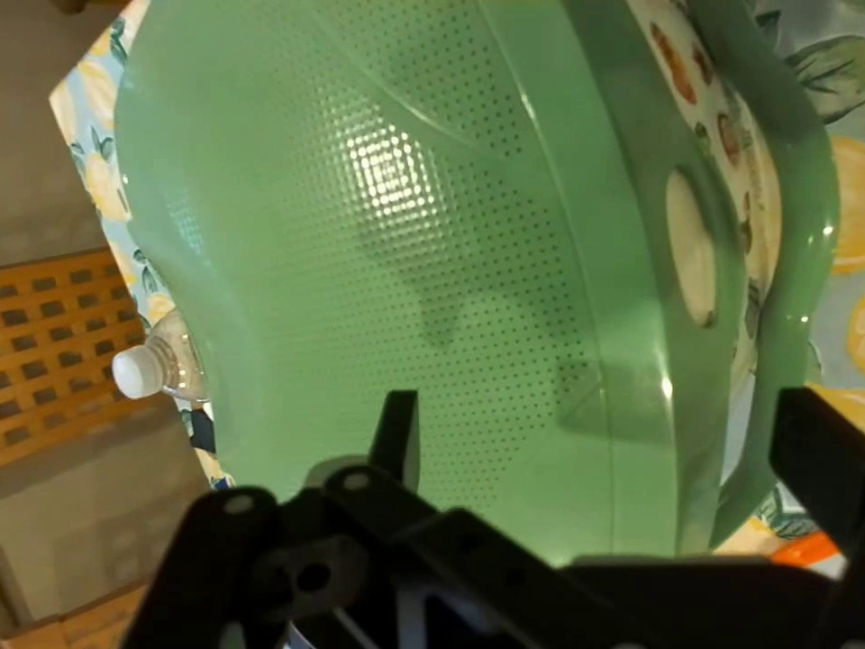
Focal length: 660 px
(1) how wide the lid at (x=140, y=377) is? In cm, please. Digits only.
Solution: 2.6
